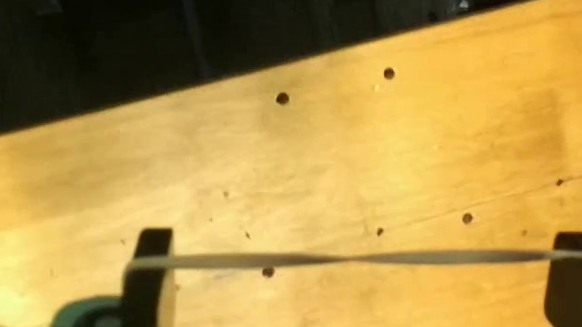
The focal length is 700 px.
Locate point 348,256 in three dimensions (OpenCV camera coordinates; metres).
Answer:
(0.040, 0.067, 0.515)

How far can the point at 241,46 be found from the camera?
151.9 cm

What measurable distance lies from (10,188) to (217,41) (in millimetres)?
1052

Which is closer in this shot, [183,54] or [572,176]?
[572,176]

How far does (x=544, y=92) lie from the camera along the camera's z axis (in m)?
0.561

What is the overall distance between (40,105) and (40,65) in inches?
3.29

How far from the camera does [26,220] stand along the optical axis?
501mm

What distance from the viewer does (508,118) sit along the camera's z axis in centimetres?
55.9

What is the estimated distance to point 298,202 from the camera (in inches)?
21.26

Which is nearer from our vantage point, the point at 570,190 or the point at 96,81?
the point at 570,190

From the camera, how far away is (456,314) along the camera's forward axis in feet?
1.861

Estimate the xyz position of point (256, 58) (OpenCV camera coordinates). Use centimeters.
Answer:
(-7.6, -23.0, 153.2)

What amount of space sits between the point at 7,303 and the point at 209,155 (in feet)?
0.616

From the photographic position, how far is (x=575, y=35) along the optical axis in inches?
21.88

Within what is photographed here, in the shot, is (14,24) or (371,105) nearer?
(371,105)

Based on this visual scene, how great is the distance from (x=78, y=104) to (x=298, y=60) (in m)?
1.061

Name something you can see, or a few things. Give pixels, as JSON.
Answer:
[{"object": "pale rubber band", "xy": [276, 259]}]

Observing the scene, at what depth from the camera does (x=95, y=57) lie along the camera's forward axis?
1459mm
